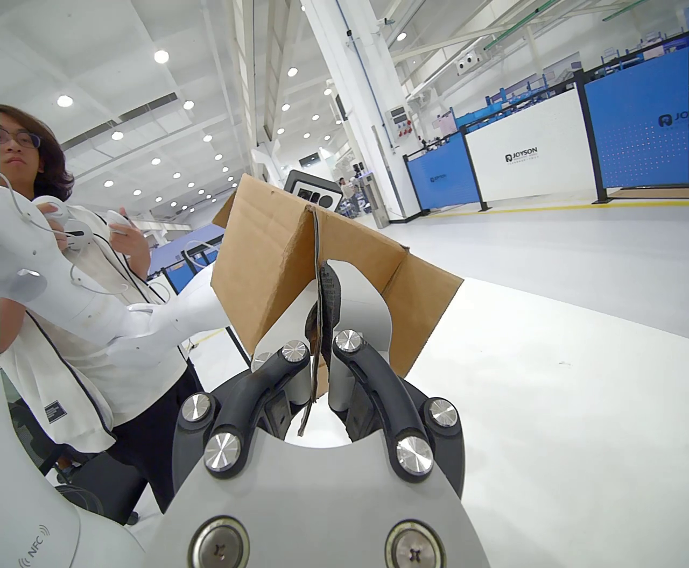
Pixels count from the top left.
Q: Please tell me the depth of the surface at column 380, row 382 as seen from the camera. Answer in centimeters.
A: Somewhere near 7.3 cm.
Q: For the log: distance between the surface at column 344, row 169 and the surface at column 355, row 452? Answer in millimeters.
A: roughly 5810 mm
